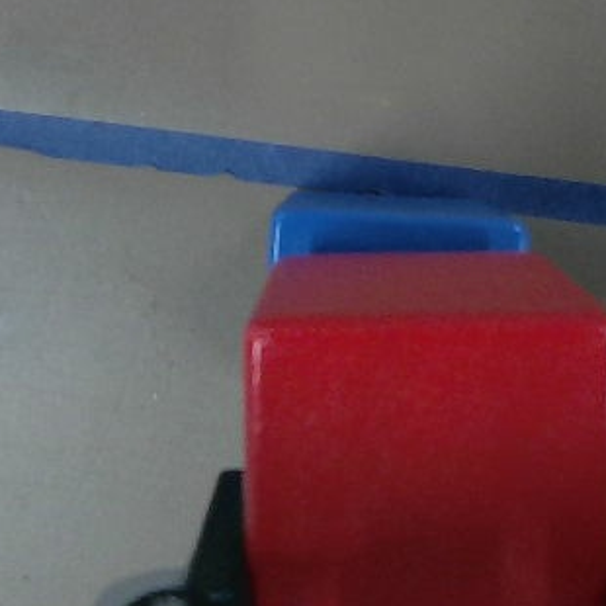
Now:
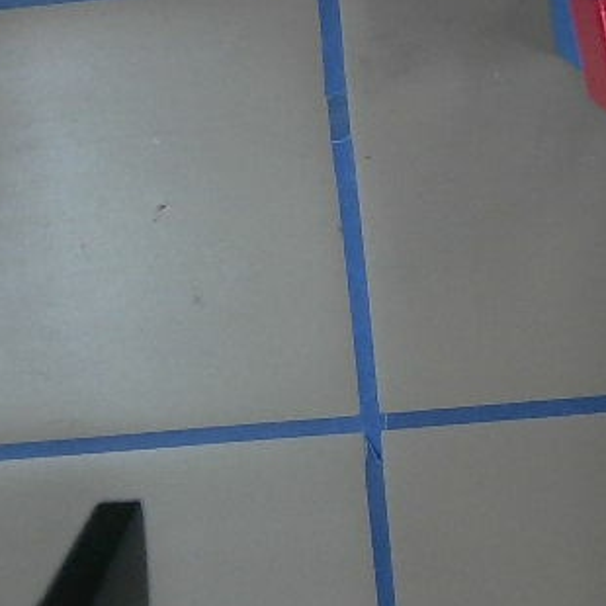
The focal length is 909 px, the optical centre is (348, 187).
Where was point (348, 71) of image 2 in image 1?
out of view
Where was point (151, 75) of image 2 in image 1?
out of view
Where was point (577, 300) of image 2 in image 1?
out of view
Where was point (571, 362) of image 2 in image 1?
out of view
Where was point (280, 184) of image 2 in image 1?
out of view
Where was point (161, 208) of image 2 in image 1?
out of view
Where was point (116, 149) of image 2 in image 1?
out of view
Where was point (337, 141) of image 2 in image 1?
out of view
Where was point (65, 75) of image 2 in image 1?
out of view
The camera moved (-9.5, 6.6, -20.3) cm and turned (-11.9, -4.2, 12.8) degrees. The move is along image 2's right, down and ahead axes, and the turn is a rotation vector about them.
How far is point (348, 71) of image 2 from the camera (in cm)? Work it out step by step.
Same point in image 1: out of view, so can't triangulate
Depth by eye ≈ 43.7 cm
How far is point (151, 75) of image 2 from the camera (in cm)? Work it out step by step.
Same point in image 1: out of view, so can't triangulate
Depth by eye ≈ 44.0 cm
